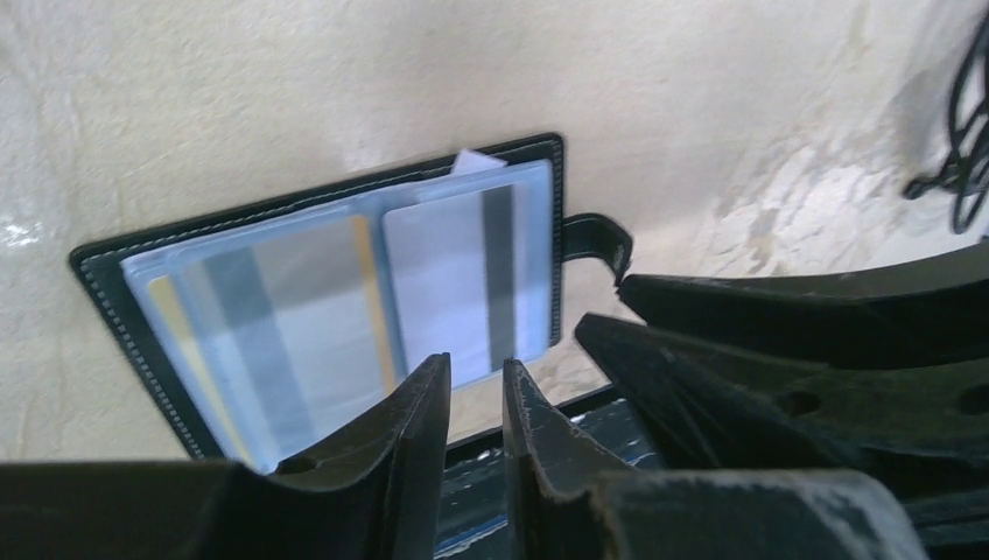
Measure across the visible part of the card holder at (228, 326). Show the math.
Physical size ≈ 19.5 cm
Edges: (134, 368), (630, 246)
Apparent size = sqrt((630 - 134)^2 + (368 - 246)^2) = 511 px
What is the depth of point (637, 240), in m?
0.25
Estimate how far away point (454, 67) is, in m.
0.16
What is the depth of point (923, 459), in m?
0.10
